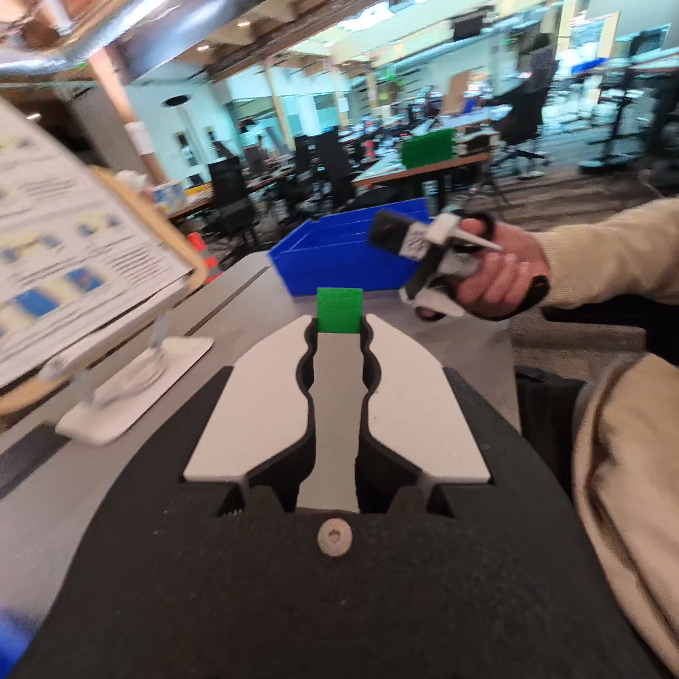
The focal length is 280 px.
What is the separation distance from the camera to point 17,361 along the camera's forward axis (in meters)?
0.31

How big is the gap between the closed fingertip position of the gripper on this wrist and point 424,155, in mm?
1792

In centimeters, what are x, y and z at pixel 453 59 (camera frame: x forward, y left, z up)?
(481.3, -192.1, 473.5)

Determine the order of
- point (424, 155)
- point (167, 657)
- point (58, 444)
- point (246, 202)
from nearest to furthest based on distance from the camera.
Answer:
point (167, 657), point (58, 444), point (424, 155), point (246, 202)

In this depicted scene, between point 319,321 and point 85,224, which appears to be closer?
point 319,321

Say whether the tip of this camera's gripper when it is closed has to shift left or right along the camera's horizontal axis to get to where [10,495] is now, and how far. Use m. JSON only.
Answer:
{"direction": "left", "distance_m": 0.417}

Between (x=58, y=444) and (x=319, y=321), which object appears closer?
(x=319, y=321)

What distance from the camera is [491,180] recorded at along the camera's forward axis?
2.49 metres

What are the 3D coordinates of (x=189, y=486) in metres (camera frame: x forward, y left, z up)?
(0.060, 0.032, -0.031)

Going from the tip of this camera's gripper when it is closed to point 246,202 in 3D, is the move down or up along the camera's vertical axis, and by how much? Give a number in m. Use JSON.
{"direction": "up", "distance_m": 1.463}

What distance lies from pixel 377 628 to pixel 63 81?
7.57m

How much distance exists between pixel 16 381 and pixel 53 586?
0.20 m

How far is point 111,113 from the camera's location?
196.04 inches

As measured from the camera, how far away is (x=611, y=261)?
0.32m

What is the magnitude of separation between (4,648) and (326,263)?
53.2 centimetres

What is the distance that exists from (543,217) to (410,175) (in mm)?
1443

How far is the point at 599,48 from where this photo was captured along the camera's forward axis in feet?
12.48

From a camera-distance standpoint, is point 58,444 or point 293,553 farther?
point 58,444

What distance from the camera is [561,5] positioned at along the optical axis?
415.0 cm

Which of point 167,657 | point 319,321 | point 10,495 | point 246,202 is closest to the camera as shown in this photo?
point 167,657

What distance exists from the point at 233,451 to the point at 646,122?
5.20 m

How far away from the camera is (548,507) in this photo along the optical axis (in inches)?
2.24

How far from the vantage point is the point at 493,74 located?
3.79 m

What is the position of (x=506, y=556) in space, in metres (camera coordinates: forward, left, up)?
(0.047, -0.028, -0.036)

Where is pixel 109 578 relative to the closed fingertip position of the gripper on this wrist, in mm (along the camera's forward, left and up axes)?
(-96, 37, -49)

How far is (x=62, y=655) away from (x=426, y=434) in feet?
0.23

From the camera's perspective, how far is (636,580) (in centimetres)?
24.1
